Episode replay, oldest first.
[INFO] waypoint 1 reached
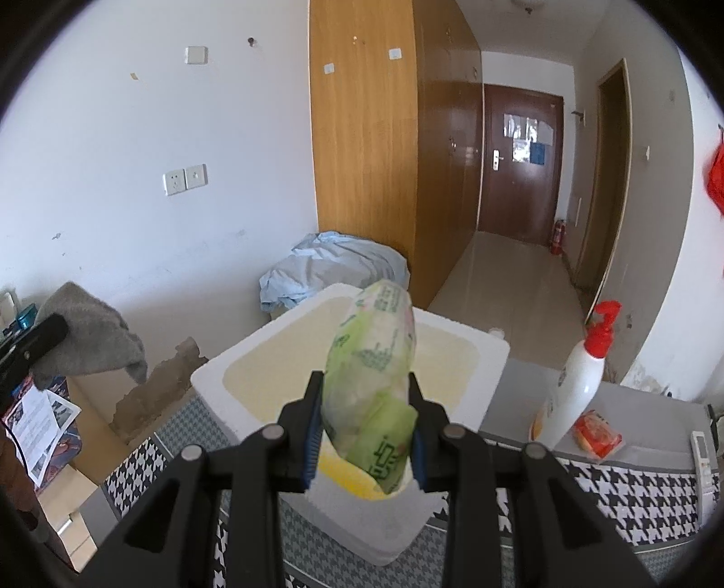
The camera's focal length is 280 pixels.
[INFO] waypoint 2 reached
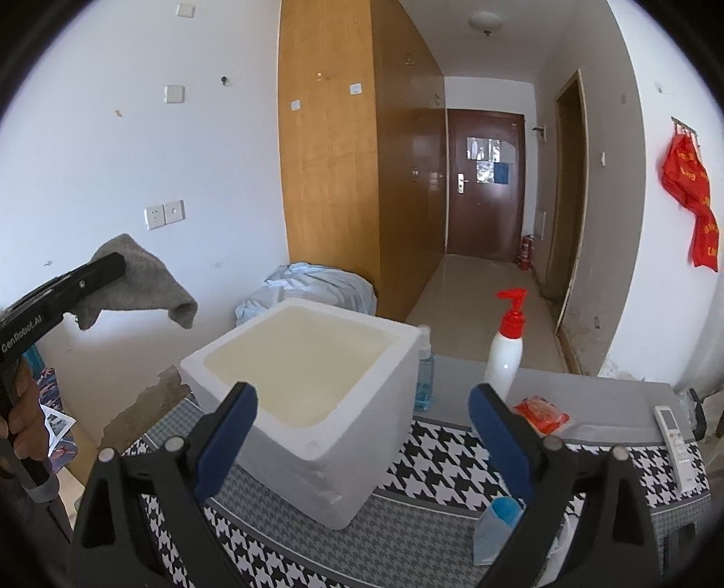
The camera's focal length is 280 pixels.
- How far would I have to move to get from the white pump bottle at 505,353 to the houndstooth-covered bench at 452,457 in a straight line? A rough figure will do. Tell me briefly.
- roughly 146 mm
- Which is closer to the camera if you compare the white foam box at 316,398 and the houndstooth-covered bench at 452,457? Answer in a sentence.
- That would be the houndstooth-covered bench.
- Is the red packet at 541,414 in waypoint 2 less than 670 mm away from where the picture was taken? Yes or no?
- yes
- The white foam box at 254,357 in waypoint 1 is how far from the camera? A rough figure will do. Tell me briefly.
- Roughly 194 mm from the viewpoint.
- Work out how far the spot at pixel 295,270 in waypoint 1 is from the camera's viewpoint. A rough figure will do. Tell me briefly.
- 1240 mm, roughly.
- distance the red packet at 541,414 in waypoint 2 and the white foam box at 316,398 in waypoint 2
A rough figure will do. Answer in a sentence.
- The distance is about 320 mm.
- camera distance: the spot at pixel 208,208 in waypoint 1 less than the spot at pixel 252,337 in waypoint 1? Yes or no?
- no
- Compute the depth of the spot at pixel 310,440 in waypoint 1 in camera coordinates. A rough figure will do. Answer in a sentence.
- It's about 79 mm away.
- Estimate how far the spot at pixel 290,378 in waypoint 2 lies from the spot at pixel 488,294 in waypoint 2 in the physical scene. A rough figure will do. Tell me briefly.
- About 2519 mm, straight-line.
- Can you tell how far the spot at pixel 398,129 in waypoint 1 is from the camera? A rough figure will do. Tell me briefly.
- 1052 mm, roughly.
